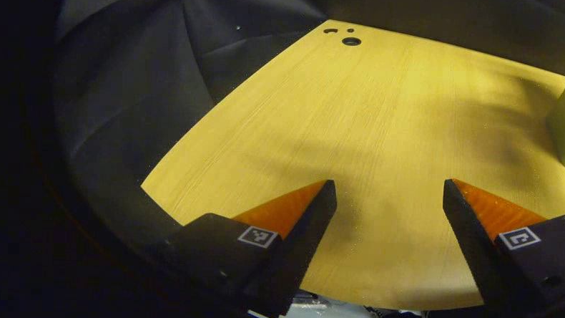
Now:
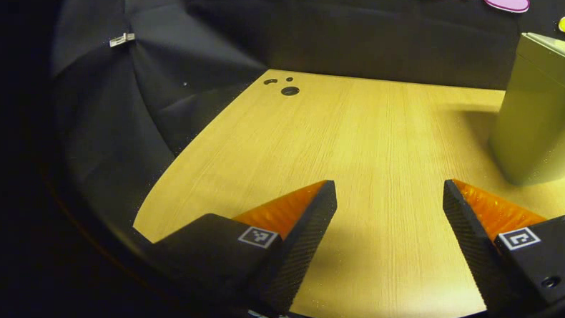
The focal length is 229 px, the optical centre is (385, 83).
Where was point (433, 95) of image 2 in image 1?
[494, 67]
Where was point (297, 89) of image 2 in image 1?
[358, 41]
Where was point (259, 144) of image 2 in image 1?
[317, 92]
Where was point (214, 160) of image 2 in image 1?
[264, 105]
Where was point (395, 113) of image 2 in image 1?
[458, 78]
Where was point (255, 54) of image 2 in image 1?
[317, 3]
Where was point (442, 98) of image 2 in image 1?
[506, 70]
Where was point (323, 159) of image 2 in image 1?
[386, 113]
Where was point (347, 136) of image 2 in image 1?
[411, 94]
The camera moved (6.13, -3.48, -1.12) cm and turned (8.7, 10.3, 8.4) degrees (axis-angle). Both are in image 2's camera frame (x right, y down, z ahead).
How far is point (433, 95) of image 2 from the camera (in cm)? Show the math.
Match in image 1: (494, 67)
Lens distortion: too large to triangulate
Depth ≈ 71.2 cm
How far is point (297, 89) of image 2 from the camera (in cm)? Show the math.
Match in image 1: (358, 41)
Lens distortion: too large to triangulate
Depth ≈ 66.3 cm
